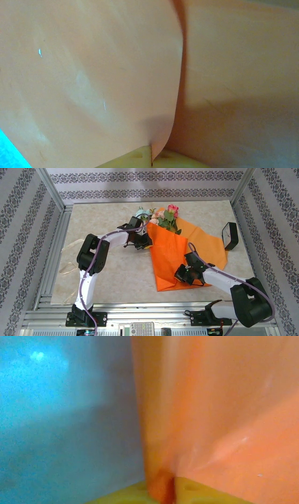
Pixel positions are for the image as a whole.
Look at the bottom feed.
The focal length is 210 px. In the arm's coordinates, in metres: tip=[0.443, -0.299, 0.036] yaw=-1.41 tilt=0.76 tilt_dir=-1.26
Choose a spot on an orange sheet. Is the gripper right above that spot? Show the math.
Orange sheet: pixel (241, 387)
Where the gripper would land: (148, 471)
Gap right in the image ~ 0.053 m
Gap up in the image ~ 0.037 m
Image right, in the arm's axes = (cos(yaw), sin(yaw)) = (cos(-1.41), sin(-1.41)) = (0.160, -0.987)
Image up, in the arm's axes = (-sin(yaw), cos(yaw)) = (0.987, 0.160)
Move = gap right * image right + gap up * image up = 0.053 * (0.160, -0.987) + 0.037 * (0.987, 0.160) = (0.045, -0.046) m
Target = tip + move = (0.443, -0.299) + (0.045, -0.046) = (0.488, -0.345) m
Length of the move = sqrt(0.045**2 + (-0.046)**2) = 0.064 m
Lined up (within 0.02 m)? 0.064 >= 0.02, so no
